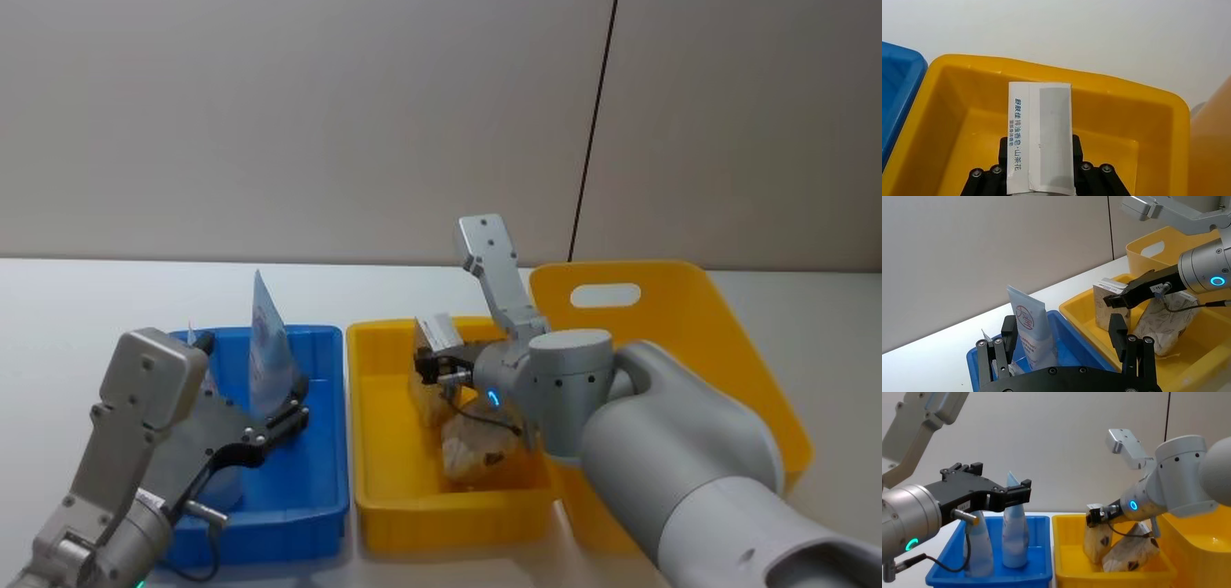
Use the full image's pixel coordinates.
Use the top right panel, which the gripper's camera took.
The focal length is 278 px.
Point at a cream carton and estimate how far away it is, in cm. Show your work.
Location: (1040, 141)
Edge pixels: (1006, 144), (1072, 141)
Span in pixels = sqrt((1072 - 1006)^2 + (144 - 141)^2) = 66 px
True span ≈ 3.5 cm
Distance = focal length * true span / span in pixels = 278 * 3.5 / 66 = 14.7 cm
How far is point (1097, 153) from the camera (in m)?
0.232
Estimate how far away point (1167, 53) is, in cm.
29.2
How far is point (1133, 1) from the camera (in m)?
0.328
